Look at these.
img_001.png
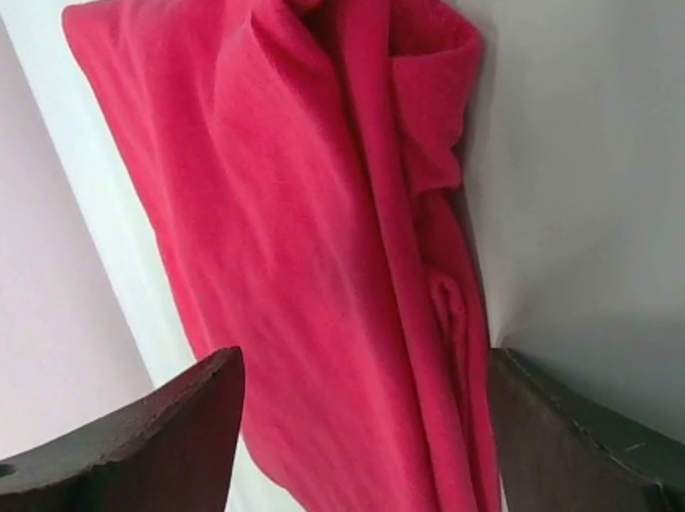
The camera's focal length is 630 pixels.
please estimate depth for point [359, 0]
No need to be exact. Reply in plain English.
About 11 cm from the camera.
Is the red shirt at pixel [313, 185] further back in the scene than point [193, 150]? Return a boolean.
false
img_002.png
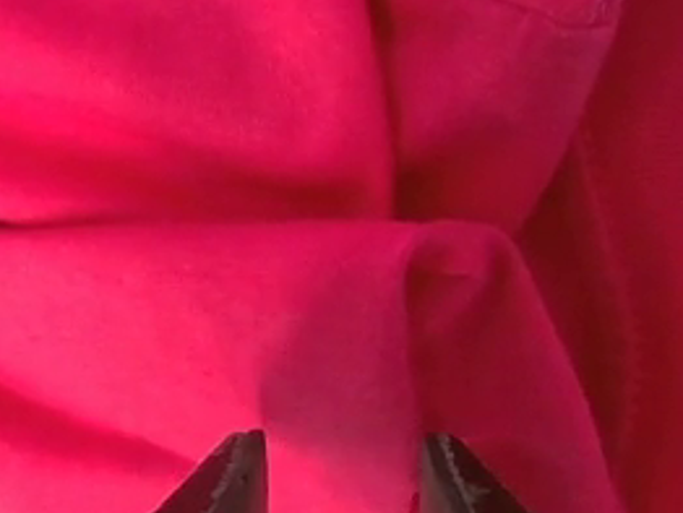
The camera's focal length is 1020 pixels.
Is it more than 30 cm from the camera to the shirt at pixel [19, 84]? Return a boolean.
false
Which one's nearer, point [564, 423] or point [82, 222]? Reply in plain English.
Should be point [564, 423].
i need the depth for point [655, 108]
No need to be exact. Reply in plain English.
14 cm from the camera.
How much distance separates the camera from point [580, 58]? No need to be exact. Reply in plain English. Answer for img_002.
Roughly 13 cm.
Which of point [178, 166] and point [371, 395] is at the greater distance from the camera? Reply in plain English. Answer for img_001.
That's point [178, 166].
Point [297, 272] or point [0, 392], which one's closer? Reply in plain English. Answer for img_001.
Point [297, 272] is in front.
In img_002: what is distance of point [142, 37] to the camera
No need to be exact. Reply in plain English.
Somewhere near 16 cm.
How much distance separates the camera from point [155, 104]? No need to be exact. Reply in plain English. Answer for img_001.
It's about 18 cm away.
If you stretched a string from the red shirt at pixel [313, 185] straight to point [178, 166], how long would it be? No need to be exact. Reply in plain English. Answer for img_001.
Just about 8 cm.
